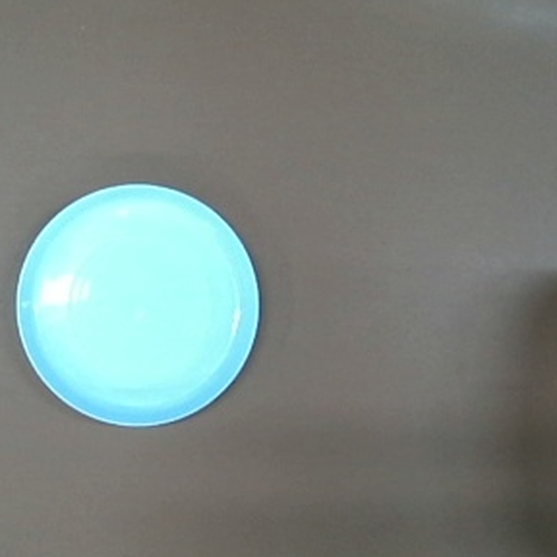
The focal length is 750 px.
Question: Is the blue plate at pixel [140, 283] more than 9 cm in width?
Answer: yes

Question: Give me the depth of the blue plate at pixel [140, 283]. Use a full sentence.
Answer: From the lens, the blue plate at pixel [140, 283] is about 586 mm away.

